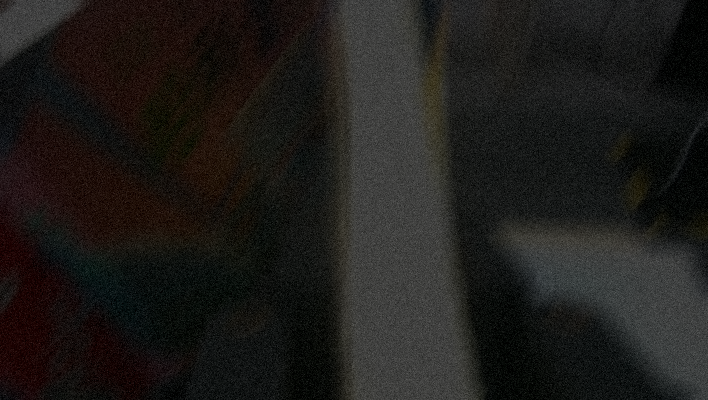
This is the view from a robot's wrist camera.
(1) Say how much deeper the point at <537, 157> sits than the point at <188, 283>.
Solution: 125.9 centimetres
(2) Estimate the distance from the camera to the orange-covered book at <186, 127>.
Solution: 13.2 centimetres
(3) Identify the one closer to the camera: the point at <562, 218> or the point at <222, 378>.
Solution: the point at <222, 378>
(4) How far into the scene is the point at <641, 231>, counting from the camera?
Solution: 120.5 centimetres
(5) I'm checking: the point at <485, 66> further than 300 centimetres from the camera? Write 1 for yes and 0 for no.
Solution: 0
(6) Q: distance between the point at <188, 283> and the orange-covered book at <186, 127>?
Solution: 4.4 centimetres
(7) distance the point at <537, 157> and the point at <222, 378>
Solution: 144.9 centimetres
